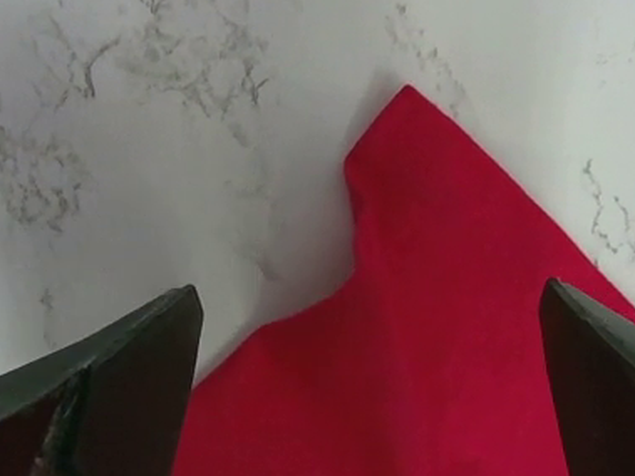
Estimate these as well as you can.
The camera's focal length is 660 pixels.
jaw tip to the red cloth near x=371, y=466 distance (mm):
56
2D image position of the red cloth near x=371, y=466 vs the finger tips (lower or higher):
lower
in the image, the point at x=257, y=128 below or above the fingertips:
above
